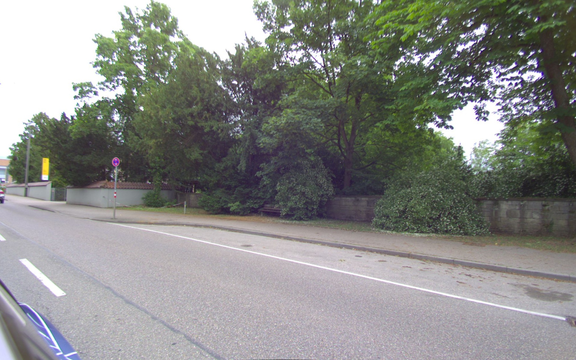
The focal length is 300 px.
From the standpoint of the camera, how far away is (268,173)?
14.8 m

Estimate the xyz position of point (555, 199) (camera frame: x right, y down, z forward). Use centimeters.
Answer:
(951, 68, 1047)

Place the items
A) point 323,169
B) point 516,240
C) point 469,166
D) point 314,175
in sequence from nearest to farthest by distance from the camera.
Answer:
point 516,240, point 469,166, point 314,175, point 323,169

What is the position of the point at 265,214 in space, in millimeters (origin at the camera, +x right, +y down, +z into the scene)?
(-1041, 1961, 17184)

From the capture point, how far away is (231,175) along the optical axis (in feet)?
62.4

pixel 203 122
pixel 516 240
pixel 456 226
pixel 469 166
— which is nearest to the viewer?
pixel 516 240

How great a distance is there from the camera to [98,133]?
22.0 m

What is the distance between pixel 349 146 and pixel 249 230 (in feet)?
26.6

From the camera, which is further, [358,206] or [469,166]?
[358,206]

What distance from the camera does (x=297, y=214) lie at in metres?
14.7

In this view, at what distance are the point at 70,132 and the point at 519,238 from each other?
1066 inches

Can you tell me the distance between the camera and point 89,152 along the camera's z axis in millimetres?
23434

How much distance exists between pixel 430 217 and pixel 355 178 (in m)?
6.21

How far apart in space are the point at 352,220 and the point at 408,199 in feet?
15.5

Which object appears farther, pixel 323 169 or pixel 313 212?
pixel 323 169

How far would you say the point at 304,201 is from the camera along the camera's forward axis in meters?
14.4

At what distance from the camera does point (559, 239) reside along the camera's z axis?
9451 mm

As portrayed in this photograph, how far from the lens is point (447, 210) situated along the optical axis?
10820 millimetres

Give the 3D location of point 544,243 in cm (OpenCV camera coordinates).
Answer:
(776, 188, 891)

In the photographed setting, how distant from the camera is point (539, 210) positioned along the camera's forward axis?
35.2ft

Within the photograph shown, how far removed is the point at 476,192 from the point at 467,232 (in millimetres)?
1742

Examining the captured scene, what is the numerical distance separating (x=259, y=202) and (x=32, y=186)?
3869 cm
